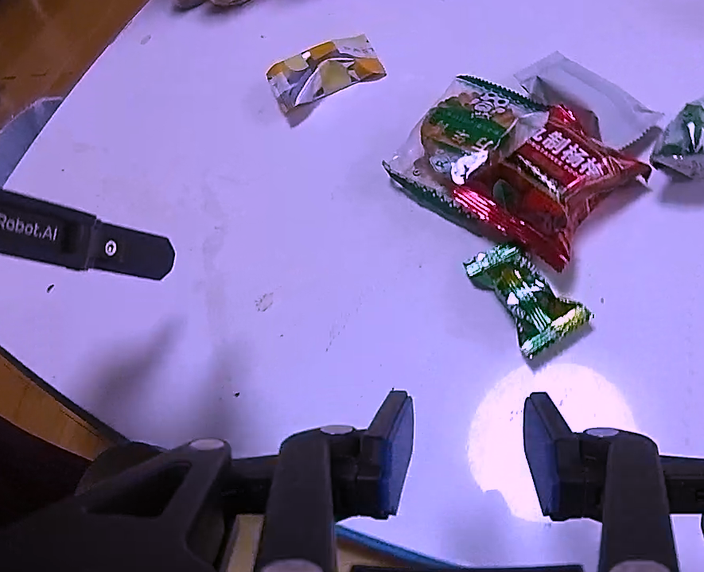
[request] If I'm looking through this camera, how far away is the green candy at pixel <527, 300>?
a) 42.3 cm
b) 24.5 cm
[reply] b
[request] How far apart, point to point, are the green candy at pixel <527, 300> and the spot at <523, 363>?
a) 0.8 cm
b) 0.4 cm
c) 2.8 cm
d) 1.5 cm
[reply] c
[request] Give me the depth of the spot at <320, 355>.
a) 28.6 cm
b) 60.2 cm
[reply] a
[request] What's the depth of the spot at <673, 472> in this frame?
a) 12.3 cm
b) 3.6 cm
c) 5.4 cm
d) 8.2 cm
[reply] d
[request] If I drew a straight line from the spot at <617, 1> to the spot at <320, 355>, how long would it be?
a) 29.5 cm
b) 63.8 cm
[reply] a
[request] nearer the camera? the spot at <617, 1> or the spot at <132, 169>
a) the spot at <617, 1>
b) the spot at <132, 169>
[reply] a
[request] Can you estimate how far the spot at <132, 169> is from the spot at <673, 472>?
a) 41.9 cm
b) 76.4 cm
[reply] a
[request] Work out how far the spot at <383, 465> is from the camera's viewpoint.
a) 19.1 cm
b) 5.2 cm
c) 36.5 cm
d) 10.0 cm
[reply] d
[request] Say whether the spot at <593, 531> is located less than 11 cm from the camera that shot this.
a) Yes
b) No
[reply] b
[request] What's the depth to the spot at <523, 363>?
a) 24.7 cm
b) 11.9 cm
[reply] a
